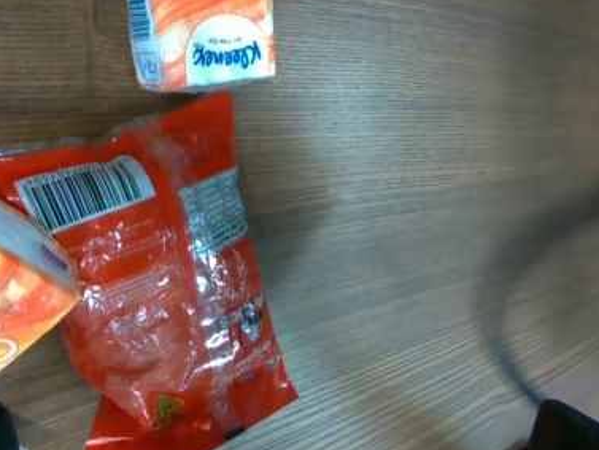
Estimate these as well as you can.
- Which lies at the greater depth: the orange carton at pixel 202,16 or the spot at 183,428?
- the spot at 183,428
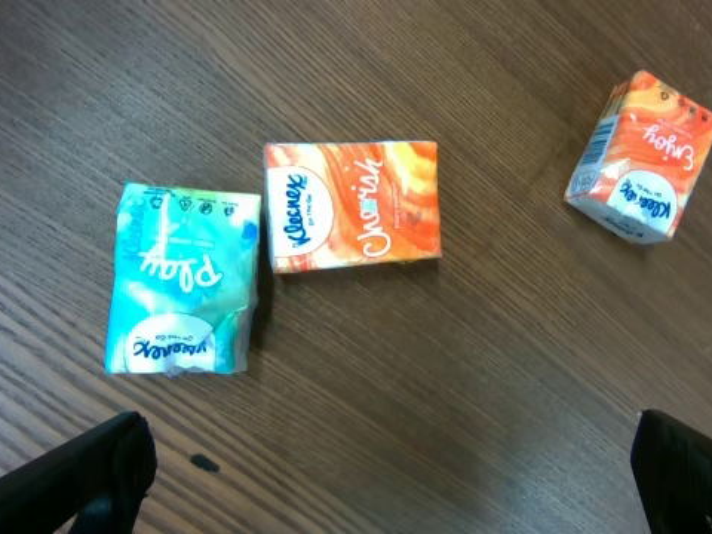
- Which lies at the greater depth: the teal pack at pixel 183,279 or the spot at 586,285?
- the spot at 586,285
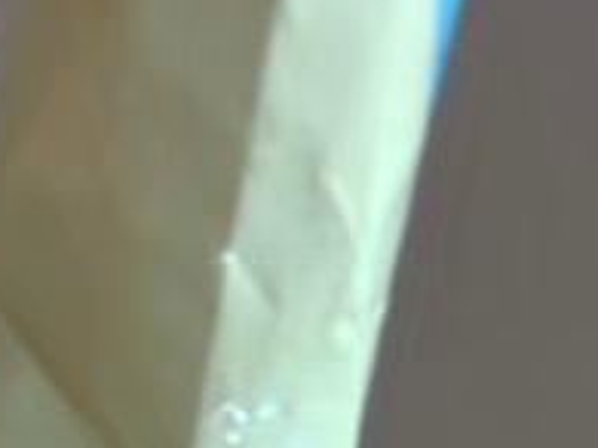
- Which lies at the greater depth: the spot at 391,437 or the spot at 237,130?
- the spot at 391,437
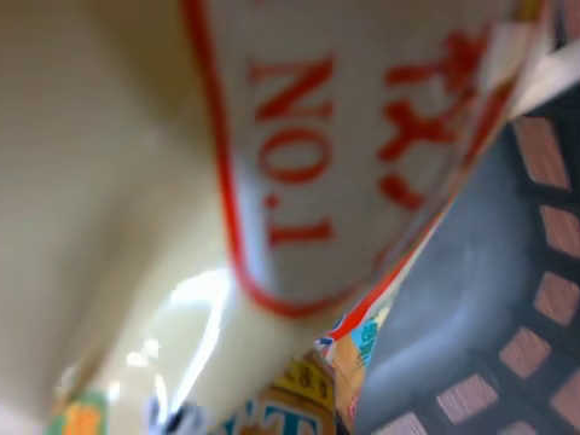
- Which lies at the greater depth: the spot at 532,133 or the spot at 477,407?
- the spot at 477,407
